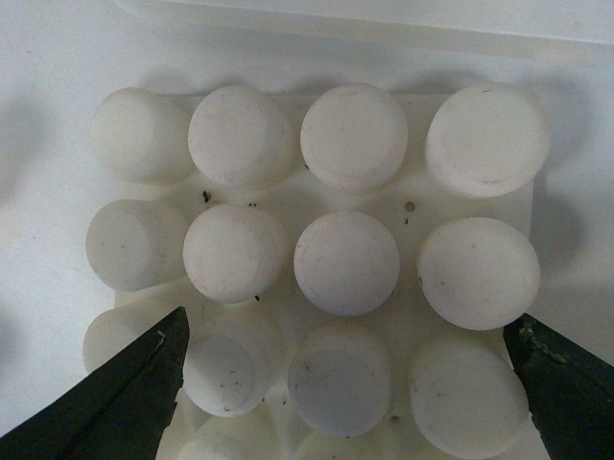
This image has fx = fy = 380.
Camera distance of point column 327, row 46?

Approximately 11.3 centimetres

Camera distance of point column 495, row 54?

Approximately 10.2 centimetres

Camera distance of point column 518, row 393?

Approximately 8.4 centimetres

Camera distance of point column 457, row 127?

Approximately 8.3 centimetres

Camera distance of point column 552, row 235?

Approximately 10.1 centimetres

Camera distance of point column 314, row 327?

Approximately 10.7 centimetres

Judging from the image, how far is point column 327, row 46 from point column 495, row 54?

Approximately 4.6 centimetres

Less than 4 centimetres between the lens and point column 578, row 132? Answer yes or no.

No

